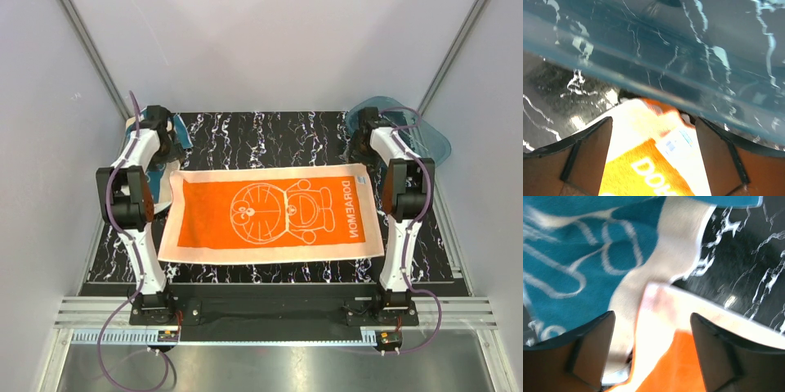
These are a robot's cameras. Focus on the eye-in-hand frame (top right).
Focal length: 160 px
- Where does the translucent teal plastic tub at [666, 49] sit, left or right, with respect to the gripper? Tell me briefly.
- Right, judging by the image.
- How far forward of the tool tip is the translucent teal plastic tub at [666, 49], along the tool axis? Tell me briefly.
- Approximately 1.8 inches.
